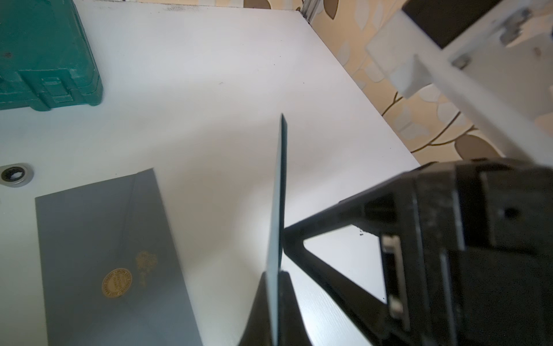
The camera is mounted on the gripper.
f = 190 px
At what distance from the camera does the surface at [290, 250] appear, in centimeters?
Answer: 12.6 cm
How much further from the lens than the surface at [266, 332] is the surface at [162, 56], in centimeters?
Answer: 28.0 cm
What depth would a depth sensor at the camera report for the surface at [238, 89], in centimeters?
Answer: 37.0 cm
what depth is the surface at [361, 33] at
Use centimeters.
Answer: 55.5 cm
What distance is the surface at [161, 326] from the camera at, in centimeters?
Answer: 19.5 cm
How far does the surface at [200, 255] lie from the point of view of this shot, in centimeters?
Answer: 23.2 cm
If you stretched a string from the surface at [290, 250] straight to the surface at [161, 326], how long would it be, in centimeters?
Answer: 17.4 cm
